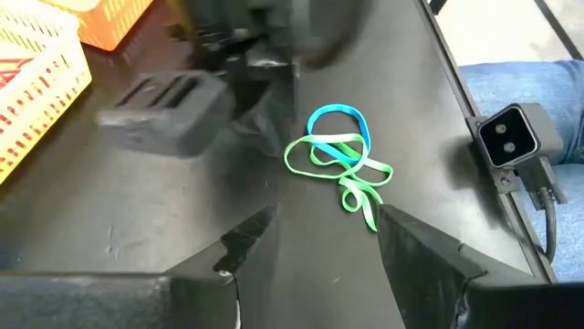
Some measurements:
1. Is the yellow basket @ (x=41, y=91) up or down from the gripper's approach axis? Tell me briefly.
It's up in the gripper's frame.
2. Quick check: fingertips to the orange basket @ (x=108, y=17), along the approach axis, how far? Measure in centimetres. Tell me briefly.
Roughly 16.9 centimetres.
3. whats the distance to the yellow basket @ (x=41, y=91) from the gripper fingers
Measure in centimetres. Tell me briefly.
22.1 centimetres in a straight line.
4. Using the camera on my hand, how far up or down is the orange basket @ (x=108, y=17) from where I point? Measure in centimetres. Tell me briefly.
I'd say 8.9 centimetres up.
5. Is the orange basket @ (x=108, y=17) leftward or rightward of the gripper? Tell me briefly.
The answer is left.
